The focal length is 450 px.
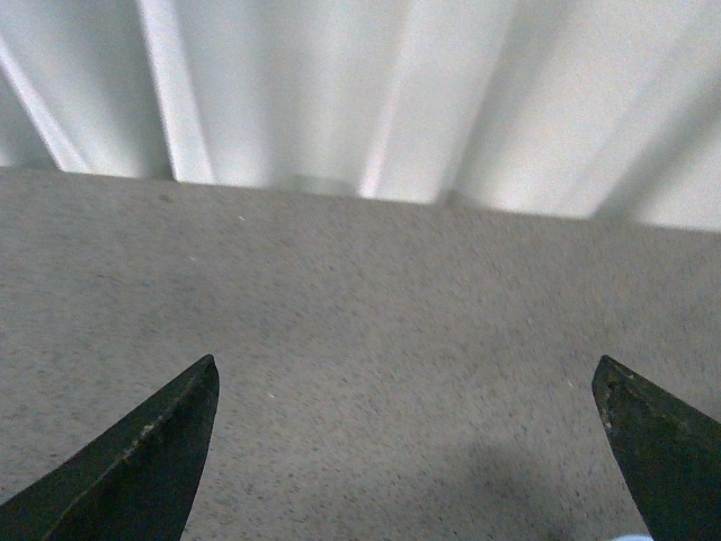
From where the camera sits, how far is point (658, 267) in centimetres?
52.1

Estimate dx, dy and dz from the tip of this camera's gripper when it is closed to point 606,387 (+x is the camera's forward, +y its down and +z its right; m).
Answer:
(-0.007, 0.002, 0.043)

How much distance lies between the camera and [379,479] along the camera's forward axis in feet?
1.12

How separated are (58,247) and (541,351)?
0.48 meters

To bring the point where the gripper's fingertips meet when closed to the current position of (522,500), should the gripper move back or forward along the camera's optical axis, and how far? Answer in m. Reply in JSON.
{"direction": "forward", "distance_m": 0.244}

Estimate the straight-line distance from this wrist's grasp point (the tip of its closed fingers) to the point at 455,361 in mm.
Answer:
326

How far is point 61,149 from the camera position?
1.530ft

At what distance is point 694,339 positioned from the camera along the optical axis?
1.524ft

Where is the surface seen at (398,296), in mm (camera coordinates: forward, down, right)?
(448, 20, 38)

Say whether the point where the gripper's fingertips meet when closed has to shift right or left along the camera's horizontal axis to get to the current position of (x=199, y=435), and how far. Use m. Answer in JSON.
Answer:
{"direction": "left", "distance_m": 0.041}

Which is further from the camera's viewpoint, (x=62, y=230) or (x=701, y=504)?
(x=62, y=230)

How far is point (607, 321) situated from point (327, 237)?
1.006 feet

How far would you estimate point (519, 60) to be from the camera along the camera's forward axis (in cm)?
38.5

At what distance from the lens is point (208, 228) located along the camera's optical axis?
18.58 inches

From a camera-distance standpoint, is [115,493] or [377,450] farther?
[377,450]

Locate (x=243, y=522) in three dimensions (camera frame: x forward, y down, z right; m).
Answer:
(0.313, 0.172, -0.081)

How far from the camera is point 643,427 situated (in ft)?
0.27

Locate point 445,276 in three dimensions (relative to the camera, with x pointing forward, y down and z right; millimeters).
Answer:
(473, 0, 90)

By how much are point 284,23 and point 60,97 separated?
21.8 cm

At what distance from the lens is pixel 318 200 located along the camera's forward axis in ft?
1.71

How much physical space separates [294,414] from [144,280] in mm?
195

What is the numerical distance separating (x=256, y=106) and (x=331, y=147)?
0.301ft

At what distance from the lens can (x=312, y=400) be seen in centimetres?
37.3

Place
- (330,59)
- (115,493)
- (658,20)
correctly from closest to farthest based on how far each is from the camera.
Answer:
(115,493) → (658,20) → (330,59)

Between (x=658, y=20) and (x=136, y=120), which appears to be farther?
(x=136, y=120)

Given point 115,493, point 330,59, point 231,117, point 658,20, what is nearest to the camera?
point 115,493

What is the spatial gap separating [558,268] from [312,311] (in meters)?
0.28
